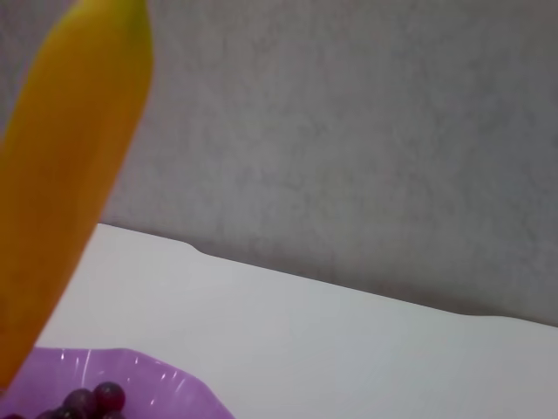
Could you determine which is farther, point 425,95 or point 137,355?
point 425,95

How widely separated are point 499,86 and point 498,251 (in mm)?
166

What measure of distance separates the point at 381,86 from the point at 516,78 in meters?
0.129

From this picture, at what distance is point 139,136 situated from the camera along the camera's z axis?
0.723 meters

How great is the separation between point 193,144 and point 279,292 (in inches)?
9.46

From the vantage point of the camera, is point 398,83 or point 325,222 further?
point 325,222

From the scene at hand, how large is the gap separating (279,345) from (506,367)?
189 mm

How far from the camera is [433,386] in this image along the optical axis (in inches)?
15.91

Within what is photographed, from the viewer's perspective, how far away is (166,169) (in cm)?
71.4

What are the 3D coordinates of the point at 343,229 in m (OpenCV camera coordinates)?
(0.068, 0.022, 0.618)

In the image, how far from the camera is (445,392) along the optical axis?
39.8 centimetres

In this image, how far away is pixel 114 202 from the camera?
773mm

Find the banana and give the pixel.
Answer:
[65,183]

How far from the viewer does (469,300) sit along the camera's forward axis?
576 millimetres

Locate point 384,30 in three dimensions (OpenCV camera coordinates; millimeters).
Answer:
(102, -185, 545)

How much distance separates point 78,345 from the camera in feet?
1.406

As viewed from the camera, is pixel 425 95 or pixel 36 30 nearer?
pixel 425 95

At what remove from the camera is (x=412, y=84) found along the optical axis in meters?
0.543
